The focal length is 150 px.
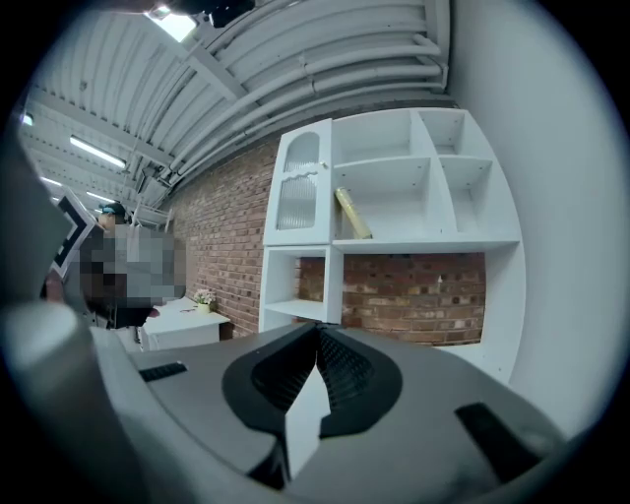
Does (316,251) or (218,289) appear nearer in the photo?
(316,251)

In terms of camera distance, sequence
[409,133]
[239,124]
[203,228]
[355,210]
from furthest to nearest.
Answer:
[203,228], [239,124], [409,133], [355,210]

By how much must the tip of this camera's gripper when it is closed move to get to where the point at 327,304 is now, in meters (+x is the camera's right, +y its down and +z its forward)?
(0.044, 0.127, 0.372)

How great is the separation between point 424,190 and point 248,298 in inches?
48.99

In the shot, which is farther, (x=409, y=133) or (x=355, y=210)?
(x=409, y=133)

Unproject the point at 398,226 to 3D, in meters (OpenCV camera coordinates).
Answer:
(0.386, -0.112, 0.643)

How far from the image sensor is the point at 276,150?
1186mm

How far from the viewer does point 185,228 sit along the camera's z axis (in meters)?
1.670

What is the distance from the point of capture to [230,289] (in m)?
1.103

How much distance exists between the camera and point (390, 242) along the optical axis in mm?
449

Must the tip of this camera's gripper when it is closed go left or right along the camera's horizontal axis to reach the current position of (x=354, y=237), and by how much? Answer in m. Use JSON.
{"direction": "right", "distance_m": 0.148}

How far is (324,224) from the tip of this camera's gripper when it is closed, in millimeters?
436

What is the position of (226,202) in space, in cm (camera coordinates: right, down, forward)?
(-89.8, -48.8, 132.6)

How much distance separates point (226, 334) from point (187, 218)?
5.628 feet

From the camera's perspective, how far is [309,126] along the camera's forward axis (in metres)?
0.643

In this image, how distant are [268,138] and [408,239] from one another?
162.4cm

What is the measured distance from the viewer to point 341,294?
605 millimetres

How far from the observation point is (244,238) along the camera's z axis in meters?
1.126

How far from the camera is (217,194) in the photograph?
1441mm

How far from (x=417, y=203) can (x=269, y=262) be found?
0.743 meters

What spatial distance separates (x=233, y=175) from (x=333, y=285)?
157.4 cm

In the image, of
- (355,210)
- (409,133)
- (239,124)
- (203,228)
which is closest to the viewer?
(355,210)

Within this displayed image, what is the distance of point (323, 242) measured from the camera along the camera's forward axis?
1.678 ft

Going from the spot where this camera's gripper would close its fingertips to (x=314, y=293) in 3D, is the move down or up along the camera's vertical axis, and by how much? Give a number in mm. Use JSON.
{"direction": "down", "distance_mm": 193}

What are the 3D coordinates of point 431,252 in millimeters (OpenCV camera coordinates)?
(527, 8, 579)

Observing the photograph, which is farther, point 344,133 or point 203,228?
point 203,228

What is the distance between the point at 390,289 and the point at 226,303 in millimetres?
1217
